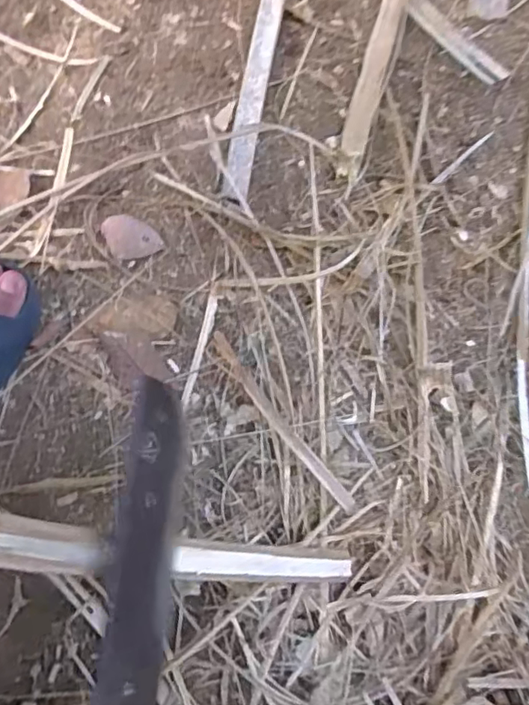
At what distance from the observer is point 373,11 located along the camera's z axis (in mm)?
638

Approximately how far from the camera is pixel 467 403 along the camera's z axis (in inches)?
22.02

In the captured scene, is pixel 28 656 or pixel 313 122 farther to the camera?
pixel 313 122

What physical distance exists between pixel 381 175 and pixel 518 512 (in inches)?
14.00

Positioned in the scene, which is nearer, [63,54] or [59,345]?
[59,345]

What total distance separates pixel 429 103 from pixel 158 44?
0.311 meters

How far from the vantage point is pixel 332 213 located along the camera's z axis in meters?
0.593

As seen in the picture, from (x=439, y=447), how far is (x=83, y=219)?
0.416 meters

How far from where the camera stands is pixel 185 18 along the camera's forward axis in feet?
2.070

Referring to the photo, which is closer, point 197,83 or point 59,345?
point 59,345

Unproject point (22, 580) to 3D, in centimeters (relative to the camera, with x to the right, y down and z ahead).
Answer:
(-20.6, 19.1, 53.1)

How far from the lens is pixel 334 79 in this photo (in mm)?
622

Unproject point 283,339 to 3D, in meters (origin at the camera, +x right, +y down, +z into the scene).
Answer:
(0.018, -0.016, 0.579)

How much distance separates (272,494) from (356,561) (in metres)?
0.093

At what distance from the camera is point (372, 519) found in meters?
0.547

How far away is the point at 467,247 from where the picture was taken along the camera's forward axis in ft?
1.976

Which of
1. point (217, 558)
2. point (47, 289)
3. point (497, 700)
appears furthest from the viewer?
point (47, 289)

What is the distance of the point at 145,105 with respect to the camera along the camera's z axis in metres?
0.616

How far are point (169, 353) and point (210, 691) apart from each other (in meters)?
0.289

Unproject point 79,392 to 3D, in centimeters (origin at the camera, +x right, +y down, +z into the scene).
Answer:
(-17.4, 3.4, 56.3)

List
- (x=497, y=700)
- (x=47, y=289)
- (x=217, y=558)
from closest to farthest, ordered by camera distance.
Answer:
(x=217, y=558) → (x=497, y=700) → (x=47, y=289)

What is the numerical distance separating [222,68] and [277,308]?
11.20 inches

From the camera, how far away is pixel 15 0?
63.9 centimetres
